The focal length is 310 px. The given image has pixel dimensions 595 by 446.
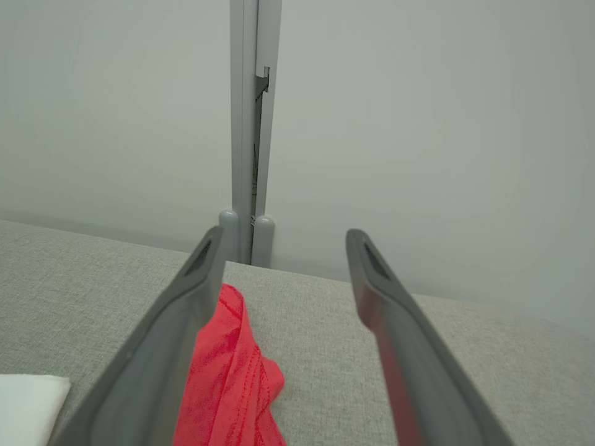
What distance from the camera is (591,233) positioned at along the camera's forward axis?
0.49 m

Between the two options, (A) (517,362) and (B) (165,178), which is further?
(B) (165,178)

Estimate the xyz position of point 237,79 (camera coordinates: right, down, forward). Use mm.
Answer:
(-88, -209, 436)

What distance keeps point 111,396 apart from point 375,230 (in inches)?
20.54

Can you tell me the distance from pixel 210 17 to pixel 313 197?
30.2 cm

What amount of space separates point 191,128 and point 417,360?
0.49 m

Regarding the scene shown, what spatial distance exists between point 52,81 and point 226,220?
35.7 centimetres

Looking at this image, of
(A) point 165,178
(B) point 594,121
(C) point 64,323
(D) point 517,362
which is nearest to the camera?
(C) point 64,323

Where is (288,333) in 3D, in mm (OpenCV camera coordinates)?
(-8, 94, 258)

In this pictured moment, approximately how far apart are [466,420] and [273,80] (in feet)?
1.47

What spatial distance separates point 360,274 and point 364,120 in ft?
1.31

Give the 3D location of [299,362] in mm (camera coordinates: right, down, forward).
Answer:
(2, 109, 237)

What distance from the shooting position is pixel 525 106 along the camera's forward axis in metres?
0.40

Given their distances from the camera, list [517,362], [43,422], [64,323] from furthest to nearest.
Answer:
1. [517,362]
2. [64,323]
3. [43,422]

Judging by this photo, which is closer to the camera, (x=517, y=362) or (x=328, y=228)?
(x=517, y=362)

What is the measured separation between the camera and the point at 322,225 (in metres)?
0.56

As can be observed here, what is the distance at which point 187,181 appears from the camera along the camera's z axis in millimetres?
537

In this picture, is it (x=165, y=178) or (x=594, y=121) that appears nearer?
(x=594, y=121)

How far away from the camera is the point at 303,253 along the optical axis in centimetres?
60.1

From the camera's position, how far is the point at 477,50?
375 mm

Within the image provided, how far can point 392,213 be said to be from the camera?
0.52 meters

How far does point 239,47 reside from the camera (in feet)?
1.35

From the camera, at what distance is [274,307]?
28.4cm
